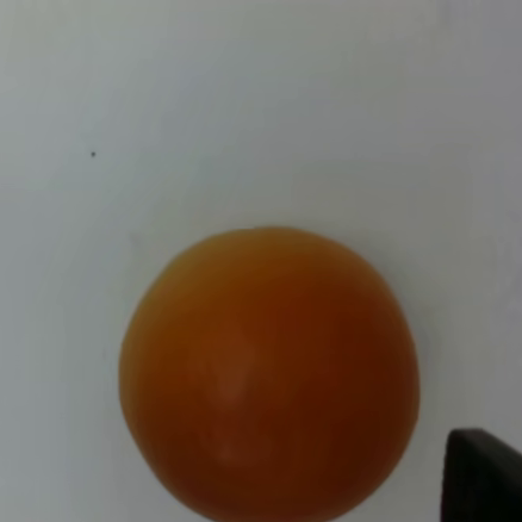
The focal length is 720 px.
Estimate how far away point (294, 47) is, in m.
0.17
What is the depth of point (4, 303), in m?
0.19
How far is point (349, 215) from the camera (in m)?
0.17
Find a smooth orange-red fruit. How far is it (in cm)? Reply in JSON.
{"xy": [268, 374], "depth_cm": 13.6}
